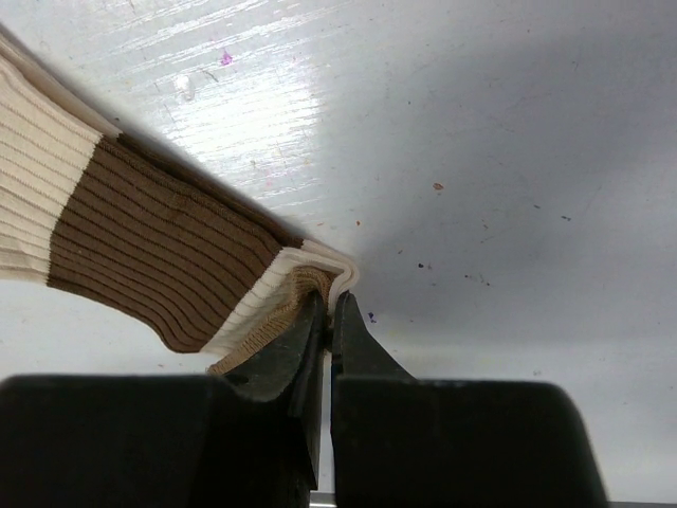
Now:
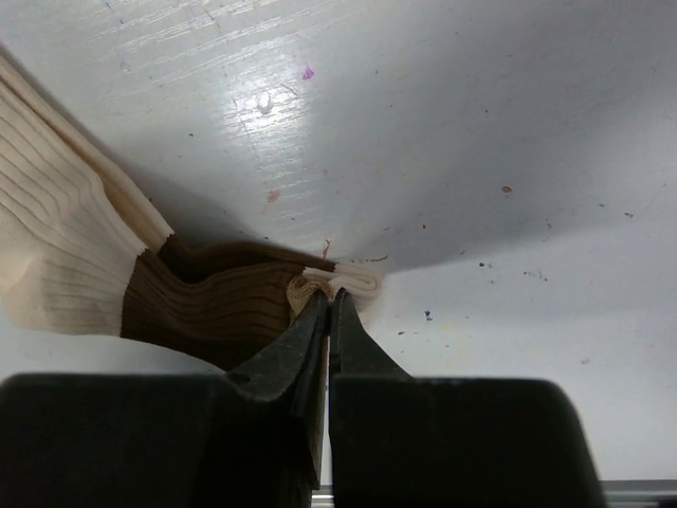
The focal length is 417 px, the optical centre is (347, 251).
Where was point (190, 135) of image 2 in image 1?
[117, 119]
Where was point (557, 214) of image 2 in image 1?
[493, 215]
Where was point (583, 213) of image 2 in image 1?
[519, 214]
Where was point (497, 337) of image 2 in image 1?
[444, 343]
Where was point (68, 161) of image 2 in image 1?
out of view
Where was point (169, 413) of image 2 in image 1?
on the gripper
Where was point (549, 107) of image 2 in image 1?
[473, 100]
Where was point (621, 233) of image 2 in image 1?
[560, 237]
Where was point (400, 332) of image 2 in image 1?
hidden
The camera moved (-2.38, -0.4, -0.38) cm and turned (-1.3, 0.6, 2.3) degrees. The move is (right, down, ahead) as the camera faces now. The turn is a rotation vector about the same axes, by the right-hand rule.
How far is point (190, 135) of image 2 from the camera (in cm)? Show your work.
Same point in image 1: (117, 119)
Lens distortion: small
With the camera's turn undone = (117, 119) rotated by (1.3, -0.6, -2.3) degrees = (104, 117)
Shift in x = 104 - 190 = -86 px
Pixels from centre = 104 - 347 = -243 px
Depth = (focal length * move right - pixels from centre * move ahead) / shift = (417 * (-2.38) - (-243) * (-0.38)) / (-86) = (-992.46 - 92.34) / (-86) = -1084.8 / (-86) = 12.6 cm
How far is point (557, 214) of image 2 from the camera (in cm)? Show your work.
Same point in image 1: (493, 215)
Lens distortion: small
With the camera's turn undone = (493, 215) rotated by (1.3, -0.6, -2.3) degrees = (487, 200)
Shift in x = 487 - 557 = -70 px
Pixels from centre = 487 - 347 = 140 px
Depth = (focal length * move right - pixels from centre * move ahead) / shift = (417 * (-2.38) - 140 * (-0.38)) / (-70) = (-992.46 - (-53.2)) / (-70) = -939.26 / (-70) = 13.4 cm
